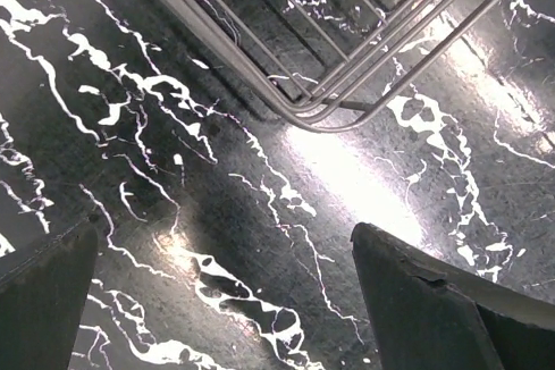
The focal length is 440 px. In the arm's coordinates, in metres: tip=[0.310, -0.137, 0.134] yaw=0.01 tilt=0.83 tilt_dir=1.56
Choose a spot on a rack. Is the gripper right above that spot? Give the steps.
Rack: pixel (307, 100)
Going straight down, the gripper lands at: (223, 197)
Gap right in the picture ~ 0.051 m
Gap up in the picture ~ 0.060 m
Picture right, in the arm's axes = (cos(yaw), sin(yaw)) = (cos(0.01), sin(0.01)) = (1.000, 0.010)
Picture up, in the arm's axes = (-sin(yaw), cos(yaw)) = (-0.010, 1.000)
Move = gap right * picture right + gap up * picture up = 0.051 * (1.000, 0.010) + 0.060 * (-0.010, 1.000) = (0.050, 0.061) m
Target = tip + move = (0.310, -0.137) + (0.050, 0.061) = (0.360, -0.076) m
Distance to move = sqrt(0.050**2 + 0.061**2) = 0.079 m
Lined up (within 0.02 m)? 0.079 >= 0.02, so no
